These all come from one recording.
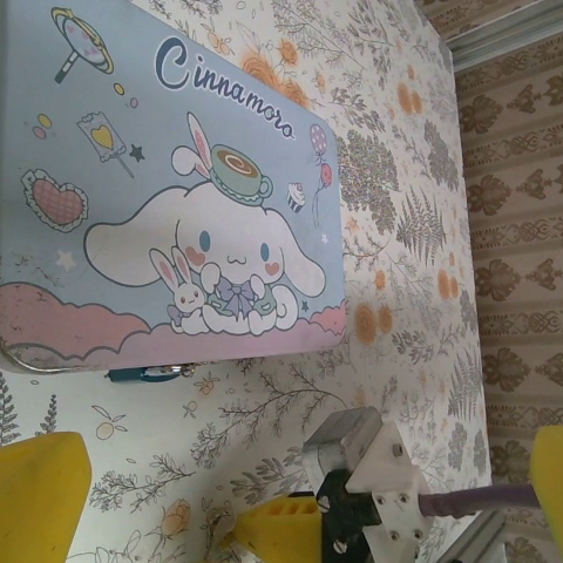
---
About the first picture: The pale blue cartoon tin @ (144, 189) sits 0.11 meters from the gripper's fingertips.
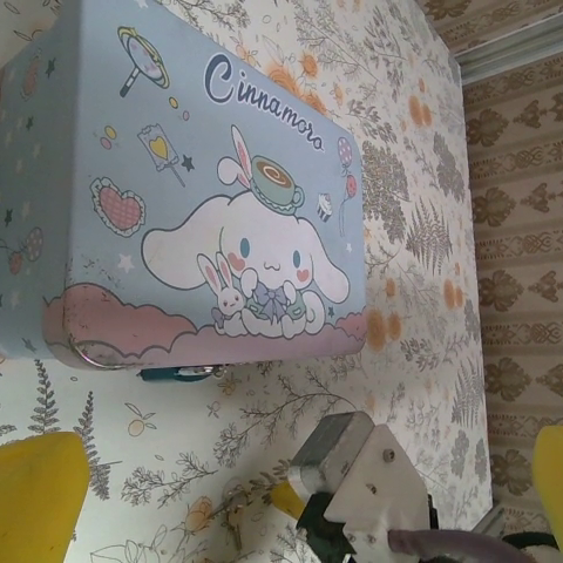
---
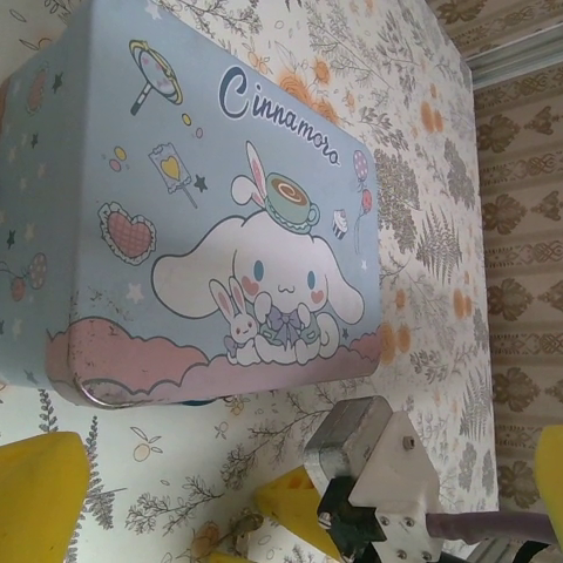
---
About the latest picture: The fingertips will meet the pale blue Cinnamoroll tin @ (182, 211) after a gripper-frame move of 0.04 meters to the left, 0.03 meters up and 0.08 meters forward.
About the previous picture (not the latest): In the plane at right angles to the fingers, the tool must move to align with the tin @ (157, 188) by 0.05 meters to the left and 0.03 meters up.
